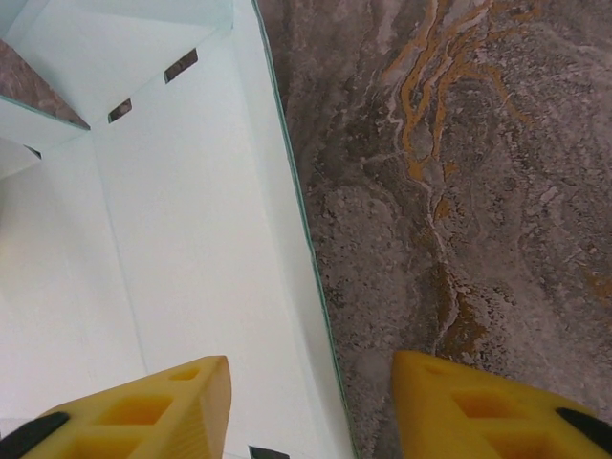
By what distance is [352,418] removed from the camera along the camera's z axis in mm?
140

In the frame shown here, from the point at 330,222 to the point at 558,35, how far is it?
0.09 meters

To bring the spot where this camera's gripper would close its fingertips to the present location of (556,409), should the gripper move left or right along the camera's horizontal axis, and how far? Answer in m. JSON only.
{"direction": "right", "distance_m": 0.041}

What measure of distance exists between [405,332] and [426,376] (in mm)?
53

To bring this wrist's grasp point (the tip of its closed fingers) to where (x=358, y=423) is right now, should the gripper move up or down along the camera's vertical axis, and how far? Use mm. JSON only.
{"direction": "down", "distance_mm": 37}

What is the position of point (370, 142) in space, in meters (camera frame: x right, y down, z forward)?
(0.021, -0.030, 0.127)

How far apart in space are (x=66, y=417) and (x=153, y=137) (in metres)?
0.12

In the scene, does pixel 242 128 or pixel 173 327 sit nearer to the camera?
pixel 242 128

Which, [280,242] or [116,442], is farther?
[280,242]

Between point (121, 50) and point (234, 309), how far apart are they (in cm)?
10.7

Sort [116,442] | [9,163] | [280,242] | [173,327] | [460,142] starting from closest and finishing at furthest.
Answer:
[116,442] < [460,142] < [280,242] < [173,327] < [9,163]

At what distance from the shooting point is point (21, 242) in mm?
208

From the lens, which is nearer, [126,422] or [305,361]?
[126,422]

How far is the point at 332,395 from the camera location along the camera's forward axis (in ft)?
0.44

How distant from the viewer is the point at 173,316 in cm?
16.2

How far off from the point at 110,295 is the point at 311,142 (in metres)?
0.12

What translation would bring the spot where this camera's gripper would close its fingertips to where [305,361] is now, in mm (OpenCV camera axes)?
(-2, 13, 43)

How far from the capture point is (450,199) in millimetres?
119

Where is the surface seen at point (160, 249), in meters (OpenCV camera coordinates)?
(-0.064, 0.008, 0.161)

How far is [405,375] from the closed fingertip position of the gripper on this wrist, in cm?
2.4

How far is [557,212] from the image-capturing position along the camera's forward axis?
0.352ft

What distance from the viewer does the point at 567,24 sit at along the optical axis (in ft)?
0.34

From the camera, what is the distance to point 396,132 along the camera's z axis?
0.404 feet

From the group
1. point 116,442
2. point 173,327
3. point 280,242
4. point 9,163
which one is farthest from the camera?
point 9,163

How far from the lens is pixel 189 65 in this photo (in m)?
0.14

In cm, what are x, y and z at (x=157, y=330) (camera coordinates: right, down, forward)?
(-6.8, 4.6, 16.9)

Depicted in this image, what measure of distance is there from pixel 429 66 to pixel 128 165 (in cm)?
13.0
